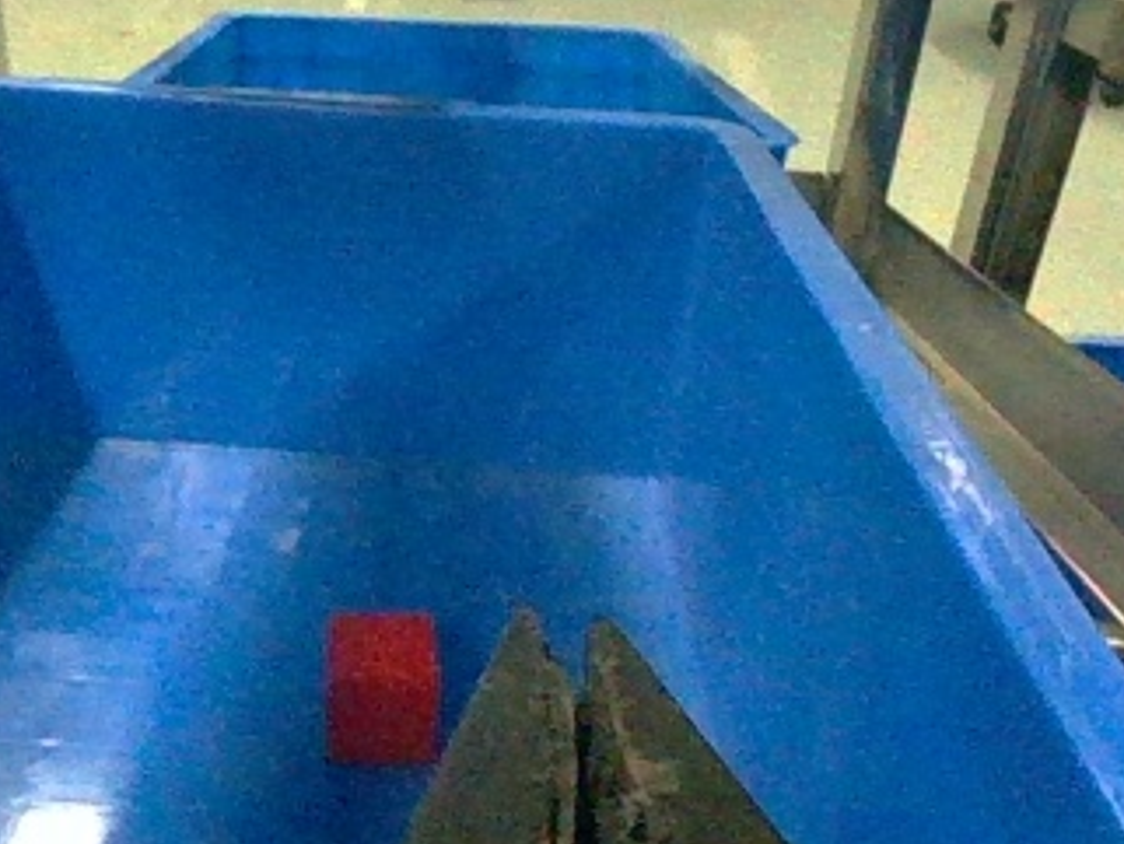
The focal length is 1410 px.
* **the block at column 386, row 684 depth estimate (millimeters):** 448
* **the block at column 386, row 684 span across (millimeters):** 37
